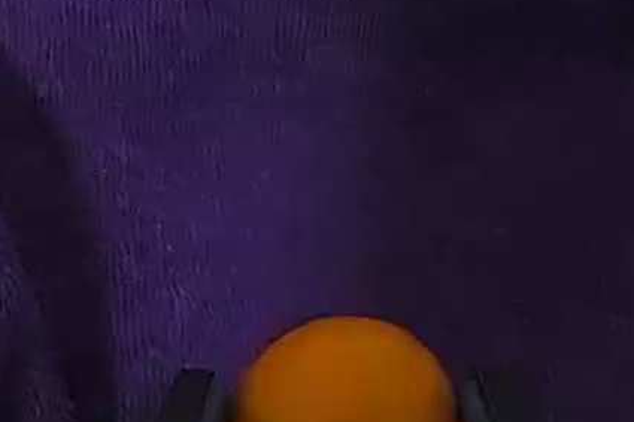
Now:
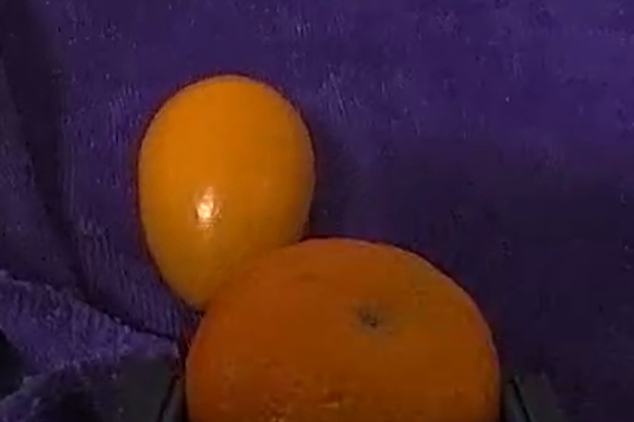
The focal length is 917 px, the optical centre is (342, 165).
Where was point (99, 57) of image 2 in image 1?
[157, 219]
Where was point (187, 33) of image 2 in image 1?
[271, 181]
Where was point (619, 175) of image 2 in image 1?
out of view
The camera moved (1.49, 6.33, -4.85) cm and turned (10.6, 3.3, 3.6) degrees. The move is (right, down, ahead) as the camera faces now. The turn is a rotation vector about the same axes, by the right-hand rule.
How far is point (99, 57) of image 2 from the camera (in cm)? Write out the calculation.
Same point in image 1: (157, 219)
Lens distortion: too large to triangulate
Depth by eye ≈ 19.6 cm
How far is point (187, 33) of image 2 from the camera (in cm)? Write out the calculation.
Same point in image 1: (271, 181)
Lens distortion: small
With the camera's turn undone = (271, 181) rotated by (-10.6, -3.3, -3.6) degrees = (222, 360)
Shift in y = 360 − 33 = 327 px
Pixels from centre = 360 − 165 = 195 px
Depth = (focal length × move down − pixels from centre × move ahead) / shift = (917 × 6.33 − 195 × (-4.85)) / 327 = (5804.61 − (-945.75)) / 327 = 6750.36 / 327 = 20.6 cm
